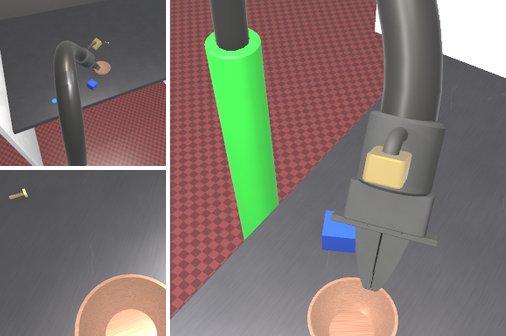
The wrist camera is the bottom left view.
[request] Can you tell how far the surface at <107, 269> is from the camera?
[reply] approx. 8.8 in
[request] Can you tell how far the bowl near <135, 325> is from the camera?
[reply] approx. 7.1 in
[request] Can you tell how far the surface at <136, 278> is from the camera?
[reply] approx. 6.9 in
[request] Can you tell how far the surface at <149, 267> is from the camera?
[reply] approx. 8.5 in
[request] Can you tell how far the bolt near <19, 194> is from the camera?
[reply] approx. 12.3 in
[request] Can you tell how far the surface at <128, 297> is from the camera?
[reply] approx. 7.4 in
